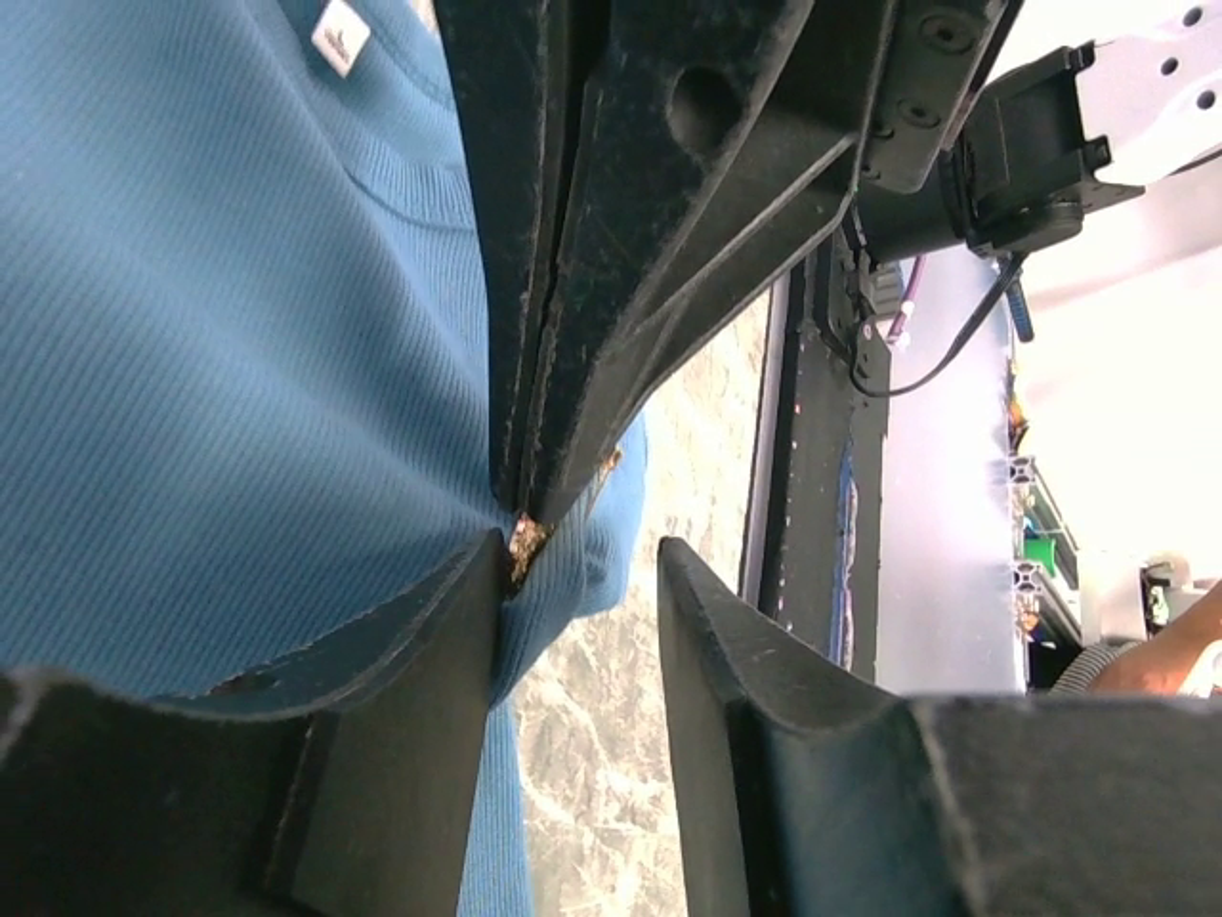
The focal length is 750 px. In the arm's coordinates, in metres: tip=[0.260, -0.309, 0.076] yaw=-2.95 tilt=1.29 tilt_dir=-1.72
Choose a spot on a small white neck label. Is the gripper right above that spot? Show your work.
Small white neck label: pixel (340, 33)
Going straight down, the gripper lands at: (388, 572)
Error right in the image ≈ -0.041 m
Error up in the image ≈ 0.125 m
Image right, in the arm's axes = (cos(yaw), sin(yaw)) = (cos(-2.95), sin(-2.95)) = (-0.982, -0.190)
Image up, in the arm's axes = (-sin(yaw), cos(yaw)) = (0.190, -0.982)
Move = error right × image right + error up × image up = -0.041 × (-0.982, -0.190) + 0.125 × (0.190, -0.982) = (0.064, -0.115) m
Target = tip + move = (0.260, -0.309) + (0.064, -0.115) = (0.324, -0.424) m
Distance to move = √(0.064² + (-0.115)²) = 0.132 m
Lined up (within 0.02 m)? 0.132 ≥ 0.02, so no
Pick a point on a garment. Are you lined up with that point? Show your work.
Garment: pixel (146, 505)
Going straight down, the gripper lands at: (388, 572)
Error right in the image ≈ -0.066 m
Error up in the image ≈ 0.004 m
Image right, in the arm's axes = (cos(yaw), sin(yaw)) = (cos(-2.95), sin(-2.95)) = (-0.982, -0.190)
Image up, in the arm's axes = (-sin(yaw), cos(yaw)) = (0.190, -0.982)
Move = error right × image right + error up × image up = -0.066 × (-0.982, -0.190) + 0.004 × (0.190, -0.982) = (0.066, 0.009) m
Target = tip + move = (0.260, -0.309) + (0.066, 0.009) = (0.326, -0.300) m
Distance to move = √(0.066² + 0.009²) = 0.067 m
Lined up (within 0.02 m)? 0.067 ≥ 0.02, so no
